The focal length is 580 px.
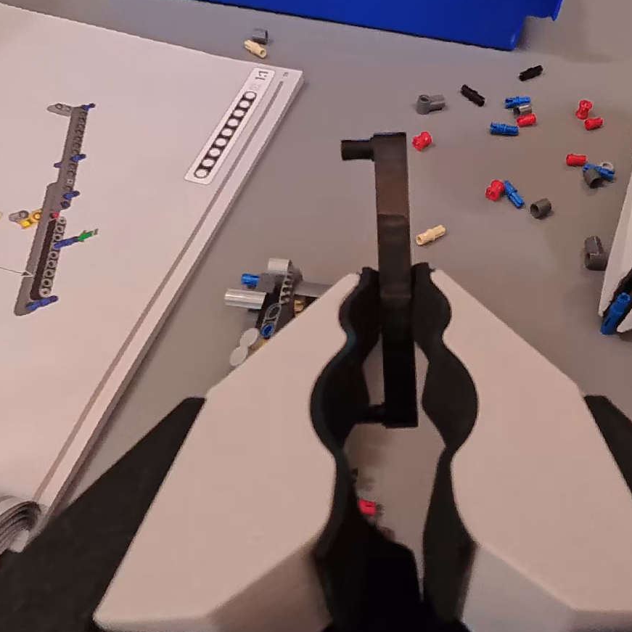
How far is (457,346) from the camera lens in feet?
0.344

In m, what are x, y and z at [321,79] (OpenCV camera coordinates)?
(0.006, -0.135, 0.349)

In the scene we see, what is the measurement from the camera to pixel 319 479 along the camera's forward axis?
80 millimetres

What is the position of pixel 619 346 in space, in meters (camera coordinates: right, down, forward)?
(0.133, 0.014, 0.239)

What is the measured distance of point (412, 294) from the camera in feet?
0.440

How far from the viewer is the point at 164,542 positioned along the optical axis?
74 millimetres

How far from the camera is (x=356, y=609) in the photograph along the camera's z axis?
173 millimetres

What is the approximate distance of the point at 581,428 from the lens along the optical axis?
0.084 m

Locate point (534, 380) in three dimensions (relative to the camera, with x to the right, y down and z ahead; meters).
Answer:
(0.038, 0.011, 0.095)

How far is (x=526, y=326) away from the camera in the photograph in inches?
9.71

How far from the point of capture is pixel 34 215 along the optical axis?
0.286 metres

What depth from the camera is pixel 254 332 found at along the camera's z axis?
0.664 feet
